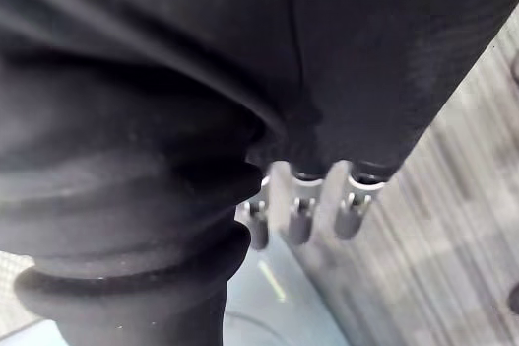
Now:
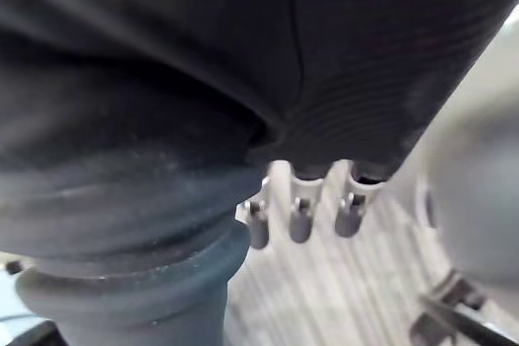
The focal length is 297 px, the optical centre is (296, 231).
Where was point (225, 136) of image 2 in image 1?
on the gripper
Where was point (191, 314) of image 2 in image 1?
on the gripper
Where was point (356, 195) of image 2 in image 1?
on the gripper
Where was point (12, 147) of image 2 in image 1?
on the gripper
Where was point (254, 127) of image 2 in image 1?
on the gripper
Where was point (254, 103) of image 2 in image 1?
on the gripper
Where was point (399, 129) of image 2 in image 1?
on the gripper
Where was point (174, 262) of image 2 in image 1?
on the gripper
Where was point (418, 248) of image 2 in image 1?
out of view
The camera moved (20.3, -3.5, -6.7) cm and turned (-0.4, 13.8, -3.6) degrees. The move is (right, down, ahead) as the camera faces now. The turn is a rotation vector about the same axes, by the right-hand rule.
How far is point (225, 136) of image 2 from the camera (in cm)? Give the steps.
Same point in image 1: it moves with the camera, so can't triangulate
Depth by eye ~ 6.1 cm
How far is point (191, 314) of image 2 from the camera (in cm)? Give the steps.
Same point in image 1: it moves with the camera, so can't triangulate
Depth by eye ~ 7.6 cm
